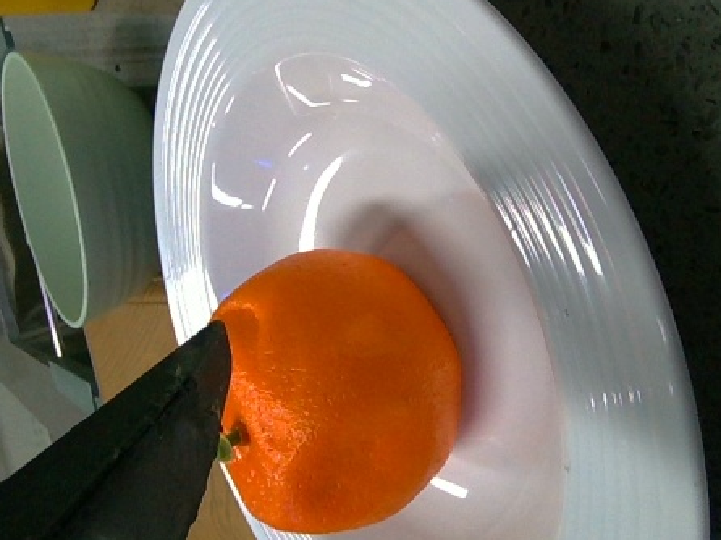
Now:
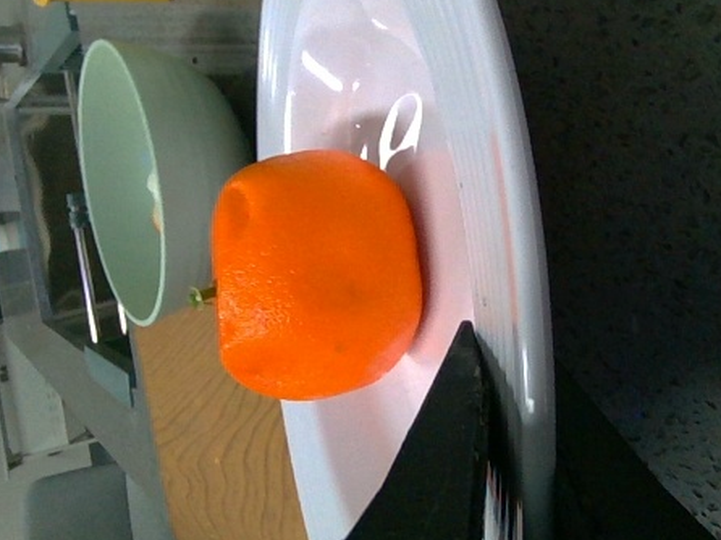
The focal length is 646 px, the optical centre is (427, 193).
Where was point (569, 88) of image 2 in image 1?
hidden
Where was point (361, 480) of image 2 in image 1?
hidden
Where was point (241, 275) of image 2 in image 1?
moved
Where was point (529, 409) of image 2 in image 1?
on the gripper
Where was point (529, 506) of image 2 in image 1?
on the gripper
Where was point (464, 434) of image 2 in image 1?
on the gripper
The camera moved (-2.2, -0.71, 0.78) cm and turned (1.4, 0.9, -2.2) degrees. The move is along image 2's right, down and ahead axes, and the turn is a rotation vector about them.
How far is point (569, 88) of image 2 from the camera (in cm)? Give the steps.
Match in image 1: hidden, so can't triangulate
Depth ≈ 15.0 cm
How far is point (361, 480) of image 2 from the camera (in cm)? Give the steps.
Match in image 1: hidden, so can't triangulate
Depth ≈ 19.6 cm
